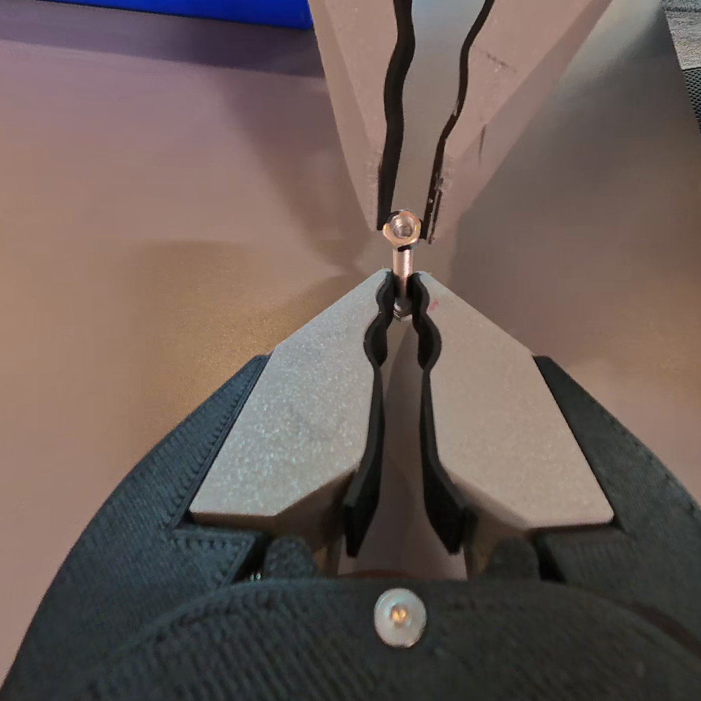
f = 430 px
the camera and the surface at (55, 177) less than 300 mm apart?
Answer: yes
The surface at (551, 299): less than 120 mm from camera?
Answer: no
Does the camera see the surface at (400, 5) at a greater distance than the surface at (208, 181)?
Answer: no
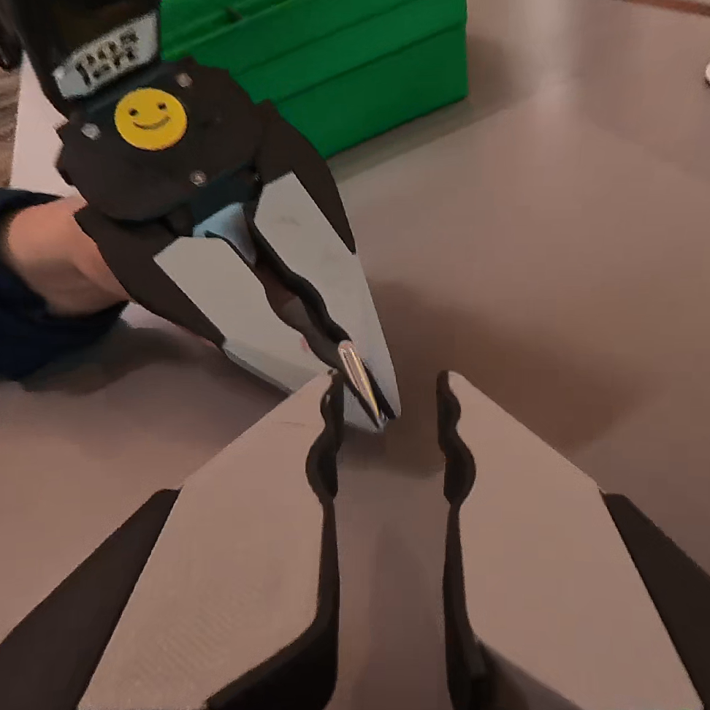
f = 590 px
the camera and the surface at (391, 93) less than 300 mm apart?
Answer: no
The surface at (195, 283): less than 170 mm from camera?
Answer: no
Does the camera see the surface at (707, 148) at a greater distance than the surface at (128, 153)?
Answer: yes
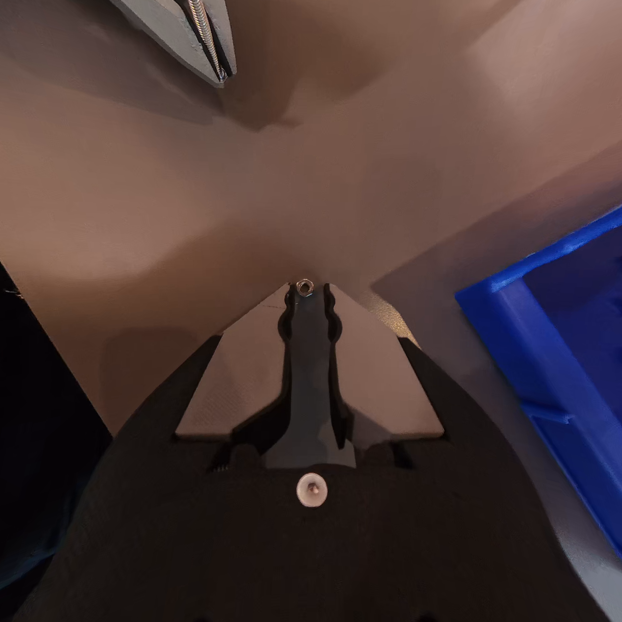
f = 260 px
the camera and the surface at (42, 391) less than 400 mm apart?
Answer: yes
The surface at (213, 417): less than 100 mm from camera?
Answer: yes
